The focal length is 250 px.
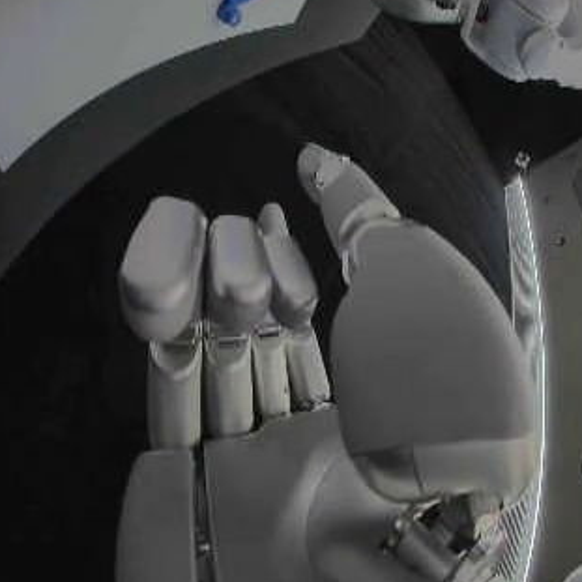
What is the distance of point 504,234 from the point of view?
60.73 inches

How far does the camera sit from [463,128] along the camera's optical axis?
5.394ft

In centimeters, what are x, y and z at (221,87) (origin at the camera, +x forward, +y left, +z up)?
(31.7, 11.0, 23.5)

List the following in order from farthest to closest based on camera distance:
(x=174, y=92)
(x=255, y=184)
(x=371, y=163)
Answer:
(x=371, y=163), (x=255, y=184), (x=174, y=92)

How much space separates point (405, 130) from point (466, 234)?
0.619 metres

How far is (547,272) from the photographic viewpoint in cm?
114.3

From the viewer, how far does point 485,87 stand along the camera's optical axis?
63.03 inches

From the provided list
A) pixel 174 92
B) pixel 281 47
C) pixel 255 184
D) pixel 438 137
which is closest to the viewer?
pixel 174 92

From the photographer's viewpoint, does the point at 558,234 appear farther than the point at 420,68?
No

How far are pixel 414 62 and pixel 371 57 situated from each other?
0.665m

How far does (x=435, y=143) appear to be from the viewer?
129.6 centimetres

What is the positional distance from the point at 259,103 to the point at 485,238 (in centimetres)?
154.4

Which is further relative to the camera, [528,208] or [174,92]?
[528,208]

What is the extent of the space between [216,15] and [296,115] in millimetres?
742

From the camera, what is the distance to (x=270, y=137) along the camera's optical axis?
2.598 ft

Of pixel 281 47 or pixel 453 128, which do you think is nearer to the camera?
pixel 281 47

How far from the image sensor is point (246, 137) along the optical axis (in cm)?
75.3

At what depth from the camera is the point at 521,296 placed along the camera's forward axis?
1.258m

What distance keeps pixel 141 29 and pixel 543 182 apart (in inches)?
110.79

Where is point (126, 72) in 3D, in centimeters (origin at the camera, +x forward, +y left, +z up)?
(16.3, 15.1, 14.6)

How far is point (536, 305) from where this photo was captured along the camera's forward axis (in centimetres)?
113.3

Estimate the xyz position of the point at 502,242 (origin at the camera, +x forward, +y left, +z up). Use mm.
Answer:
(1480, -1625, 275)

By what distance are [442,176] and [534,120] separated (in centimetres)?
156.5
